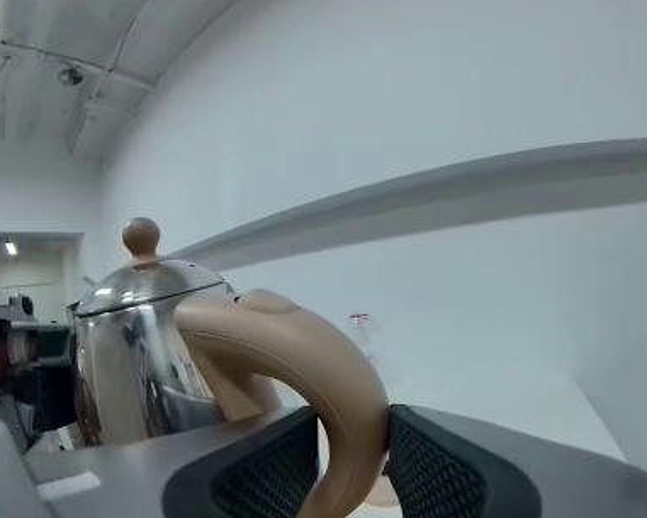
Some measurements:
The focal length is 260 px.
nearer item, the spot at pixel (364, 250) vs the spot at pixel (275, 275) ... spot at pixel (364, 250)
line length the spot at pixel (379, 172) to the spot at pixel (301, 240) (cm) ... 48.3
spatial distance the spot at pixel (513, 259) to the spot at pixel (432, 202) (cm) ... 32.1
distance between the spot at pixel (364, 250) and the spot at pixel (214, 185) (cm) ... 79.5
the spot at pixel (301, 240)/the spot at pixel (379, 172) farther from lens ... spot at pixel (301, 240)
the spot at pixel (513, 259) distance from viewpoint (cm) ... 65.8
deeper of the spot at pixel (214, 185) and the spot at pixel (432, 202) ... spot at pixel (214, 185)
